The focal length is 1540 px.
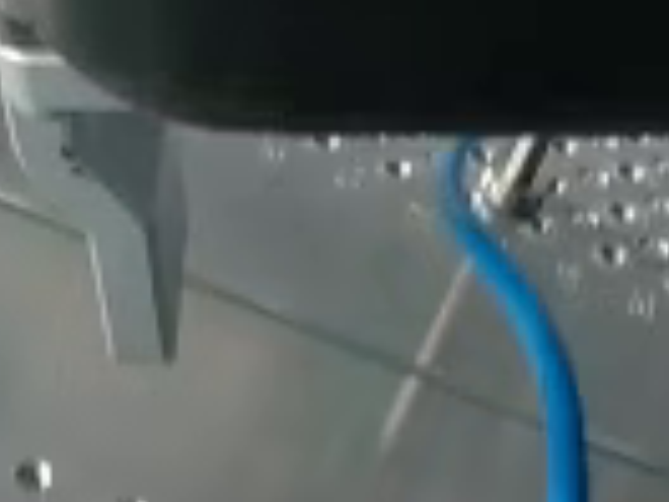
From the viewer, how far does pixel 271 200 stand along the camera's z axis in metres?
0.37

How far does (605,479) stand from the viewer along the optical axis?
1.090 feet

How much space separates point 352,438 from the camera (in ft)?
1.05

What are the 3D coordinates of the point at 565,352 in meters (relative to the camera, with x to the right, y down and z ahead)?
(0.054, 0.024, 0.359)

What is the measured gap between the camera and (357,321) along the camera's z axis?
1.143 ft

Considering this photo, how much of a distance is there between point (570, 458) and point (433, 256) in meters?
0.07

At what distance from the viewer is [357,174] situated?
39.0 cm

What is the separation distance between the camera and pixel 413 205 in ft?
1.27

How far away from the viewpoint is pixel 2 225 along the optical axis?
0.34 meters

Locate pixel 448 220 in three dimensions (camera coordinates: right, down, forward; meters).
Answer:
(0.028, -0.008, 0.382)

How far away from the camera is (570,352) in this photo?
36.1 cm

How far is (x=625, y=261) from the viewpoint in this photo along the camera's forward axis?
0.40 metres

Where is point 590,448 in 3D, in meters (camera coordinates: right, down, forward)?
(0.056, 0.043, 0.340)

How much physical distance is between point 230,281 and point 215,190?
0.03 meters
